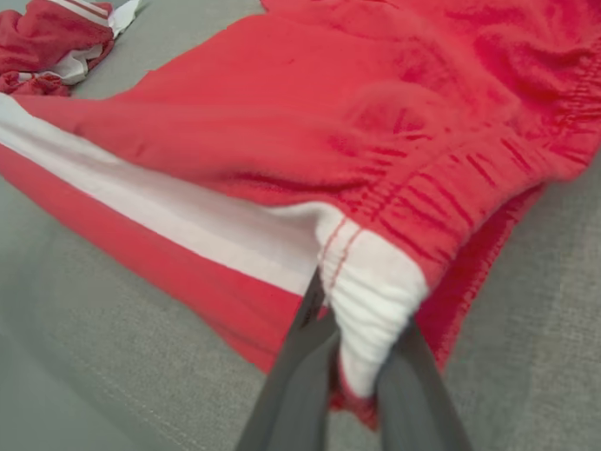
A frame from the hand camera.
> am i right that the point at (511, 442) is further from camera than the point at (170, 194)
No.
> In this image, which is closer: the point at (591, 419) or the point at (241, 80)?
point at (591, 419)
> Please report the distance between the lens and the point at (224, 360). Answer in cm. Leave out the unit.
19.4
